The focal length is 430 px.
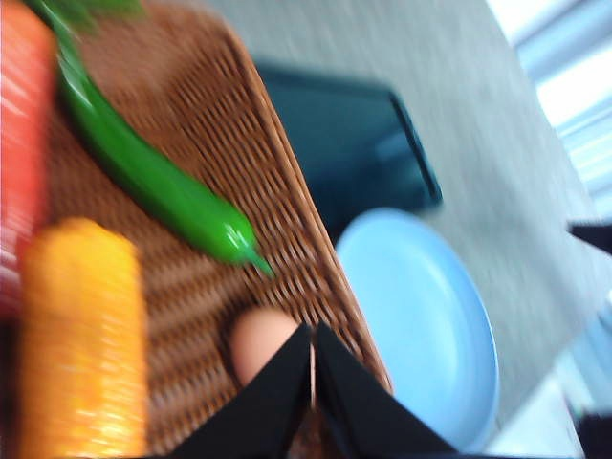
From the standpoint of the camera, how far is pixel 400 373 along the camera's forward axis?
1.155 feet

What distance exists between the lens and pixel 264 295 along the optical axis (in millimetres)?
271

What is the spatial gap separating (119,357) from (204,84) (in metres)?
0.188

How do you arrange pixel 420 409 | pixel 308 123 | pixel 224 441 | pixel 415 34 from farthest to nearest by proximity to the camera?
pixel 415 34 > pixel 308 123 > pixel 420 409 > pixel 224 441

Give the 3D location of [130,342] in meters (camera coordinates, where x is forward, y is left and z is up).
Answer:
(0.181, 0.078, -0.047)

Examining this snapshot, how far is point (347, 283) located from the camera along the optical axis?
10.31 inches

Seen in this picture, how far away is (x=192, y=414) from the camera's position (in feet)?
0.750

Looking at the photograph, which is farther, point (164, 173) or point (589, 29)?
point (589, 29)

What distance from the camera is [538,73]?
94.0 centimetres

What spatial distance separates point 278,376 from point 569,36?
1.037 metres

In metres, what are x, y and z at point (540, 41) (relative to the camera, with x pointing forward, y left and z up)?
(0.922, -0.469, 0.396)

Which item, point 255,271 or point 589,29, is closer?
point 255,271

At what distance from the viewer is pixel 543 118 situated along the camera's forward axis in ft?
2.948

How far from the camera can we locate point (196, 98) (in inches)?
11.60

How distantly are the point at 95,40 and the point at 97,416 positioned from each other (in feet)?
0.657

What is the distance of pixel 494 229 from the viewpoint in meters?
0.561

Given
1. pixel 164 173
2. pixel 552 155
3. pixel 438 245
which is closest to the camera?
pixel 164 173

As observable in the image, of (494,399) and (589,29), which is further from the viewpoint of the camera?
(589,29)

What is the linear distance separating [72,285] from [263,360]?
10.0 centimetres

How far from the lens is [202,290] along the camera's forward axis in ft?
0.847

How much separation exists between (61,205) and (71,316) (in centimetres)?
8.3

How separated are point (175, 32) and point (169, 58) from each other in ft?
0.058

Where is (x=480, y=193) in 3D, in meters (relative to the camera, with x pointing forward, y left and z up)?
(0.575, -0.214, 0.046)
